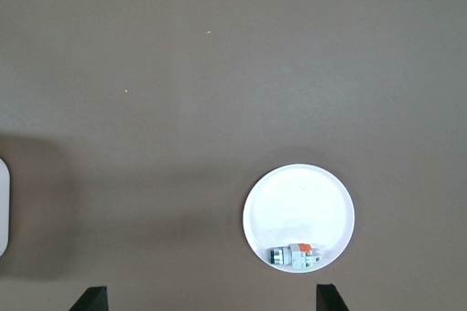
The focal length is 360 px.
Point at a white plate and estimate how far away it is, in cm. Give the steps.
Location: (299, 203)
Edge pixels: (243, 218), (353, 218)
Span in pixels = 353 - 243 = 110 px
True span ~ 18.4 cm
Depth = focal length * true span / span in pixels = 360 * 18.4 / 110 = 60.2 cm
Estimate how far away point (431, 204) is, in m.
0.60
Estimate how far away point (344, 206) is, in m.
0.59
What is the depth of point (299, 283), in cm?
61.5
